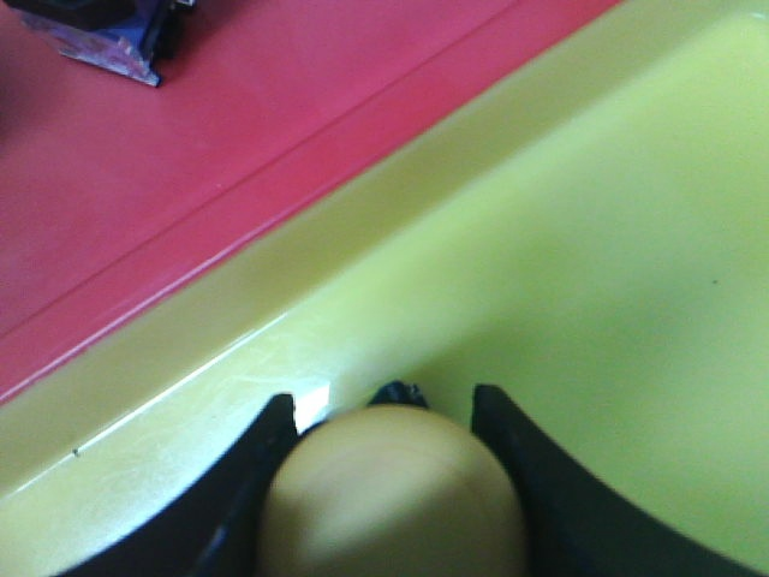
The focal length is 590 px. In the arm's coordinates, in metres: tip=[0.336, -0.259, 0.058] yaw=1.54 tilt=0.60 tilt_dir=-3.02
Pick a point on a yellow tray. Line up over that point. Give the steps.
Yellow tray: pixel (559, 247)
Where the gripper would land: (392, 435)
Error right in the image ≈ 0.046 m
Error up in the image ≈ 0.050 m
Image right, in the arm's axes = (cos(yaw), sin(yaw)) = (cos(1.54), sin(1.54)) = (0.031, 1.000)
Image up, in the arm's axes = (-sin(yaw), cos(yaw)) = (-1.000, 0.031)
Move = error right * image right + error up * image up = 0.046 * (0.031, 1.000) + 0.050 * (-1.000, 0.031) = (-0.049, 0.048) m
Goal = tip + move = (0.336, -0.259) + (-0.049, 0.048) = (0.287, -0.211) m
Distance to move = sqrt((-0.049)^2 + 0.048^2) = 0.069 m
Lined up before moving (within 0.02 m)? 0.069 >= 0.02, so no
